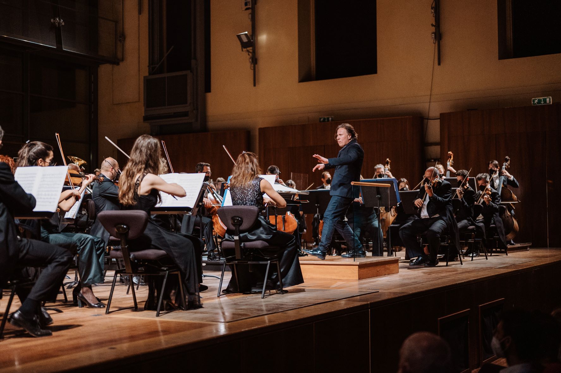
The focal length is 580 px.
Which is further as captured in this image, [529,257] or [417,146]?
[417,146]

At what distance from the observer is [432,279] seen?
522cm

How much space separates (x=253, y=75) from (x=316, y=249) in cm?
700

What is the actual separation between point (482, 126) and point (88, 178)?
7.66 m

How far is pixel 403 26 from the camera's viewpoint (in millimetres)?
10789

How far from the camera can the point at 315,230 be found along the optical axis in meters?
9.61

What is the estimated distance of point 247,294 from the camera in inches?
181

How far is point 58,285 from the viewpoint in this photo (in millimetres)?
3264

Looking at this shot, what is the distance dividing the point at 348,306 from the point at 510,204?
6.08 metres

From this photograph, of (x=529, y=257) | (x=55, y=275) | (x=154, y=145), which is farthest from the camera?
(x=529, y=257)

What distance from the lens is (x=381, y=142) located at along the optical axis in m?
10.8

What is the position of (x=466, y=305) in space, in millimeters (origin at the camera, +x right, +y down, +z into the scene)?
(1581, 1012, 4941)

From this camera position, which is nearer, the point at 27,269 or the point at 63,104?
the point at 27,269

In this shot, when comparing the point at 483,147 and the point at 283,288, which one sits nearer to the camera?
the point at 283,288

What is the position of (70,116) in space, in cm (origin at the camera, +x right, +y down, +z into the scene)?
(-482, -161, 1331)

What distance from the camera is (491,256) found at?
25.8 feet

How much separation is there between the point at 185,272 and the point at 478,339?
8.94 ft

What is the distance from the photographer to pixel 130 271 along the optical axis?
3732 millimetres

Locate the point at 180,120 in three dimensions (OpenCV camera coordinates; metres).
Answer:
(-2.20, -1.45, 12.76)

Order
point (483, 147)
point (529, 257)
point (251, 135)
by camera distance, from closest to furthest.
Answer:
point (529, 257) < point (483, 147) < point (251, 135)

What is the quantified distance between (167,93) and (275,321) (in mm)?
10304

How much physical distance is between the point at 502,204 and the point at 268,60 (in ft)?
18.7

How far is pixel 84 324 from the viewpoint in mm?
3439
